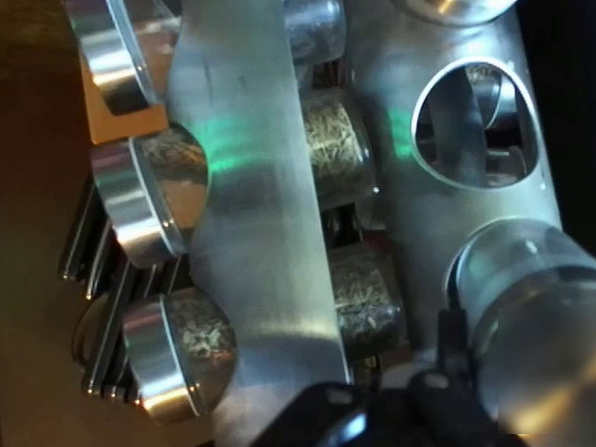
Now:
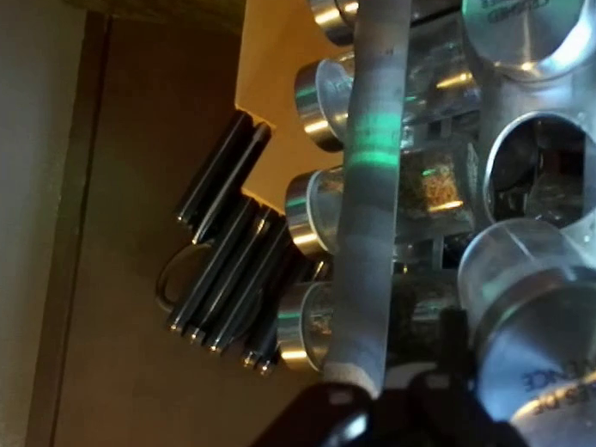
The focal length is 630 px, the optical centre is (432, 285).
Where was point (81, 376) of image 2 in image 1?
out of view
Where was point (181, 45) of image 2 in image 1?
[35, 95]
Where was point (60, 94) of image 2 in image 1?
out of view
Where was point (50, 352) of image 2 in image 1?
out of view
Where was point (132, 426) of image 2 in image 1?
out of view
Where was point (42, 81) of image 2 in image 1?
out of view
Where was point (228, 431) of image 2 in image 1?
out of view
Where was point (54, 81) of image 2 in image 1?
out of view
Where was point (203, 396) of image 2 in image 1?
out of view
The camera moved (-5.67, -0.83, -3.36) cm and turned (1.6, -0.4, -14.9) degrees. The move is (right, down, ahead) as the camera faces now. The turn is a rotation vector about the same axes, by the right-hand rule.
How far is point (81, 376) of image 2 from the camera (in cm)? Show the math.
In image 1: out of view, so can't triangulate
Depth ≈ 56.8 cm
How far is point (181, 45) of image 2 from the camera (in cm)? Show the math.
In image 1: (35, 95)
Lens distortion: small
Corrected for the turn = (35, 95) rotated by (-1.6, 0.4, 14.9) degrees = (104, 21)
Parallax in x = 104 − 181 = -77 px
Pixels from centre = 104 − 432 = -328 px
Depth = (focal length × move right − pixels from centre × move ahead) / parallax = (630 × (-5.67) − (-328) × (-3.36)) / (-77) = (-3572.1 − 1102.08) / (-77) = -4674.18 / (-77) = 60.7 cm
